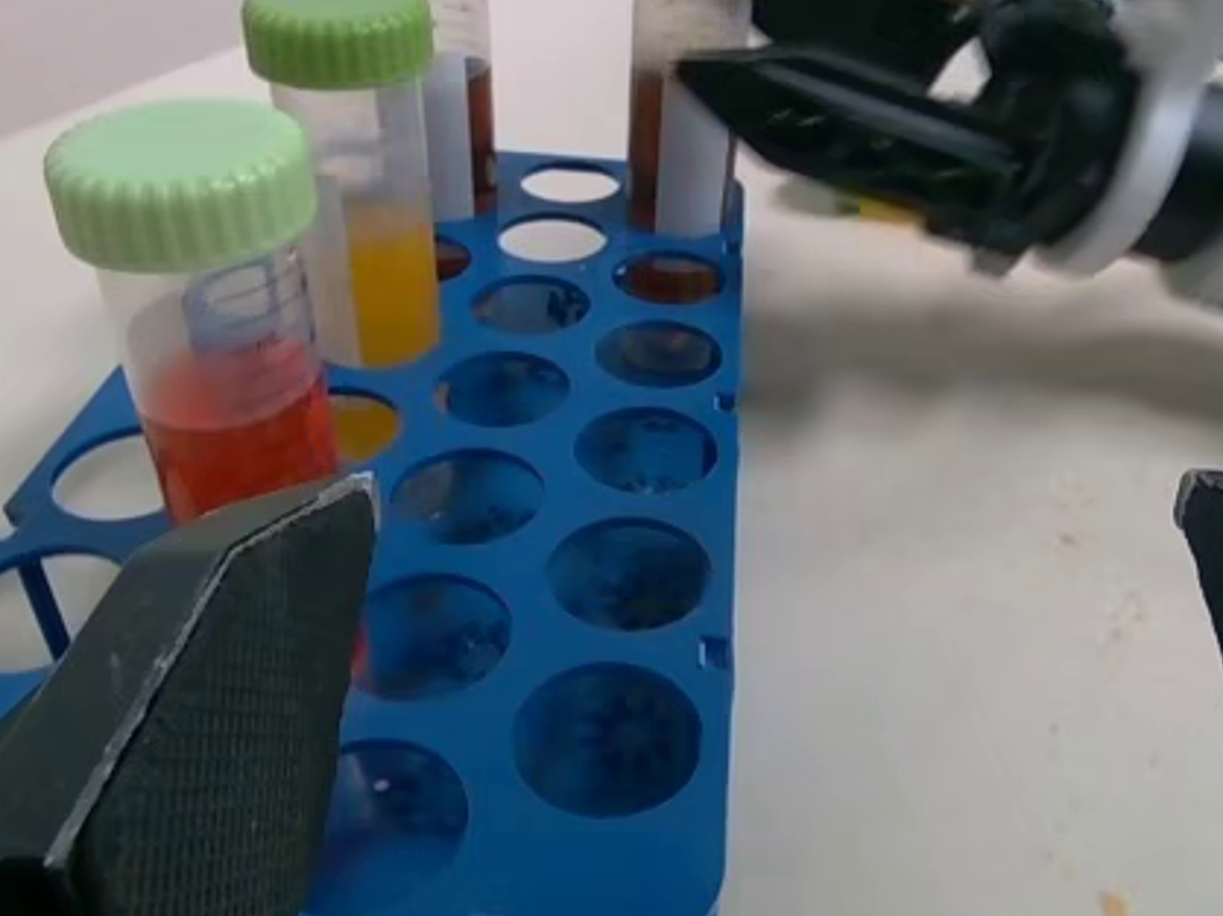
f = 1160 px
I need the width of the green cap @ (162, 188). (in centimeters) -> 3.3
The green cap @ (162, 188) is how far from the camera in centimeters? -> 14.6
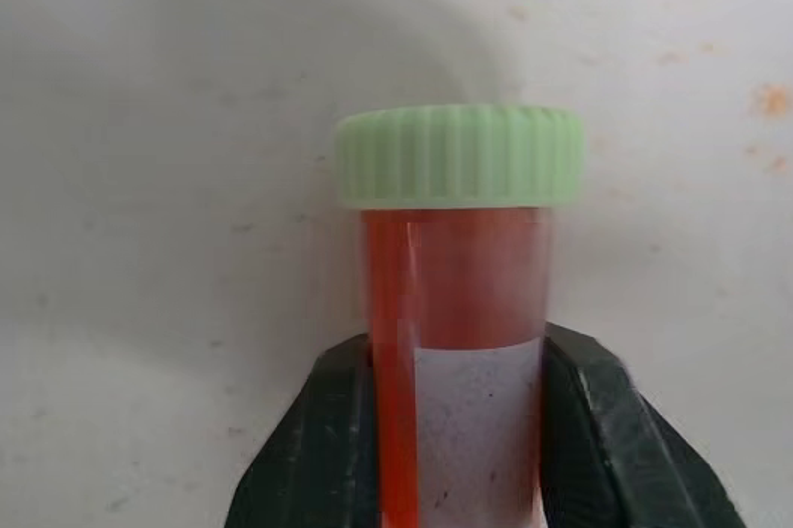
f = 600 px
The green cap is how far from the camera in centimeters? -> 7.1
